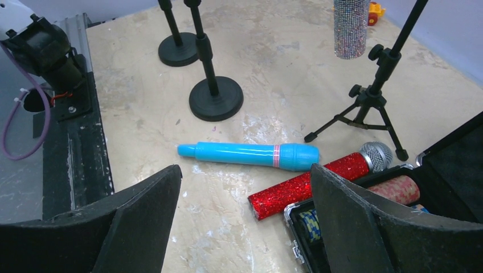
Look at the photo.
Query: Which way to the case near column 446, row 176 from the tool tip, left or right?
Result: right
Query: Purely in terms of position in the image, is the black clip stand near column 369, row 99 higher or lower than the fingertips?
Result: higher
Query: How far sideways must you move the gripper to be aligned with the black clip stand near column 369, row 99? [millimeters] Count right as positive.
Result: +187
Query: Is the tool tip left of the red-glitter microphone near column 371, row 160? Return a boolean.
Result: true
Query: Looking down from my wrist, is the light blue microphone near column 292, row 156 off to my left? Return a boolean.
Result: false
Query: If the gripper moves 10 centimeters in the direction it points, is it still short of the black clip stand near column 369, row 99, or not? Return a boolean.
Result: true
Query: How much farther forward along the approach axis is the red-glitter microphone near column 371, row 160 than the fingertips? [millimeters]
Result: 147
